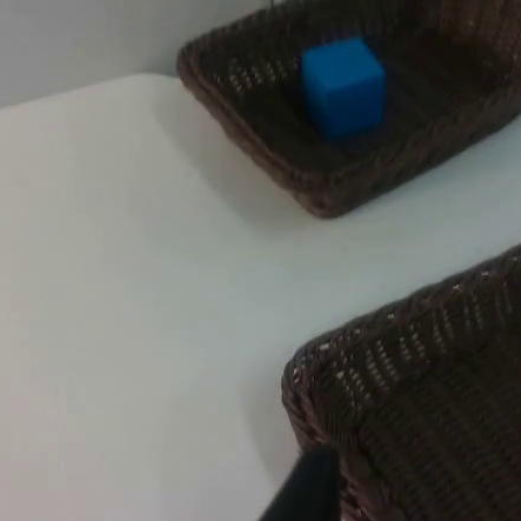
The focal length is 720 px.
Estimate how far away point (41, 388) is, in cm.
46.4
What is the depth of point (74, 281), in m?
0.513
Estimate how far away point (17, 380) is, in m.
0.467
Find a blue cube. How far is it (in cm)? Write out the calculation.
Pixel: (342, 73)
Opposite edges: (333, 42), (357, 132)
Apparent span = √((357 - 333)² + (132 - 42)²) = 93 px
Real span ≈ 7.0 cm
Distance = focal length · real span / apparent span = 720 · 7.0 / 93 = 54.2 cm
